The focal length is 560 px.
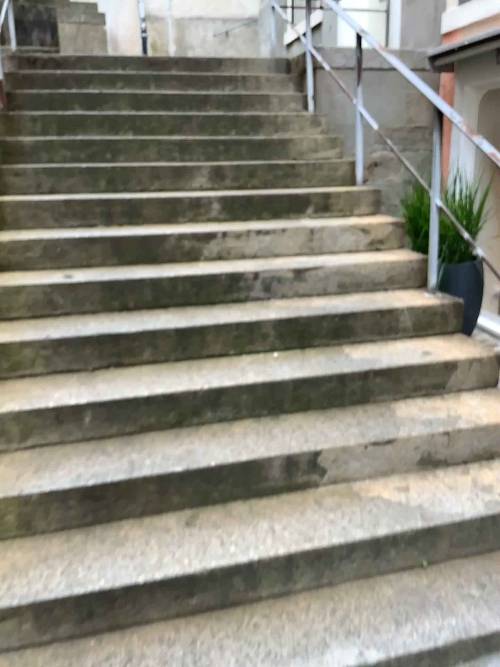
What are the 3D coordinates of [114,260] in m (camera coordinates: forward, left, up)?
(2.90, 0.70, 0.34)

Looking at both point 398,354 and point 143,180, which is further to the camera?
point 143,180

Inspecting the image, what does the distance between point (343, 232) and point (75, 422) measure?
193 centimetres

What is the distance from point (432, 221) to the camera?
3121 millimetres

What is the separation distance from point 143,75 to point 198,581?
13.6 ft

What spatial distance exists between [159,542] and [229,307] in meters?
1.25

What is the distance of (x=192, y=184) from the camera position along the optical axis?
3.53m

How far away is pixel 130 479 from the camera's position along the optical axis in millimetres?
1970

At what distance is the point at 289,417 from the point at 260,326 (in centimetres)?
59

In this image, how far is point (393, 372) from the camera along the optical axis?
8.41ft

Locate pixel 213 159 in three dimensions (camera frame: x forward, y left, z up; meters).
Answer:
(3.78, 0.24, 1.13)

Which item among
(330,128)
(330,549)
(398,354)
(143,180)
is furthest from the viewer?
(330,128)

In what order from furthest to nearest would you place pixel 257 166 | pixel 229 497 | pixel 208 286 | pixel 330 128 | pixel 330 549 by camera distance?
pixel 330 128 > pixel 257 166 > pixel 208 286 > pixel 229 497 > pixel 330 549

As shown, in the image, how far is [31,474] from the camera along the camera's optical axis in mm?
1980

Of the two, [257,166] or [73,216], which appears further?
[257,166]

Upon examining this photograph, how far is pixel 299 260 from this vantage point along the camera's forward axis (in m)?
3.11

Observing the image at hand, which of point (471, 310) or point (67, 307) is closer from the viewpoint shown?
point (67, 307)

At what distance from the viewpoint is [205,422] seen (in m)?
2.26

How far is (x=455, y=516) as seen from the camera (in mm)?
1991

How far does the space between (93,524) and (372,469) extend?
1049 mm

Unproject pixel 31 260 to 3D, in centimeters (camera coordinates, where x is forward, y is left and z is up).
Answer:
(280, 109, 33)

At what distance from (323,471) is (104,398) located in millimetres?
899

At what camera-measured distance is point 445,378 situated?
8.57 ft
